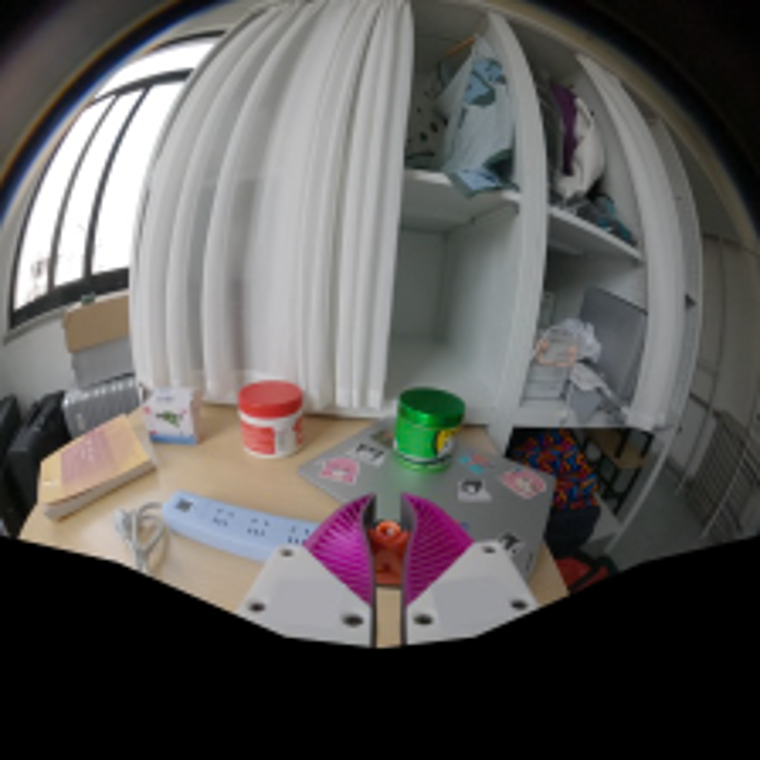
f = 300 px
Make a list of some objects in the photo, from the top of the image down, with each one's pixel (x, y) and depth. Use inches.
- clear plastic bag: [588, 347], 21.2 in
- white jar with red lid: [269, 412], 14.7 in
- small white box: [171, 412], 14.7 in
- green jar: [429, 419], 14.1 in
- gray laptop: [507, 500], 12.9 in
- white power strip: [249, 534], 9.2 in

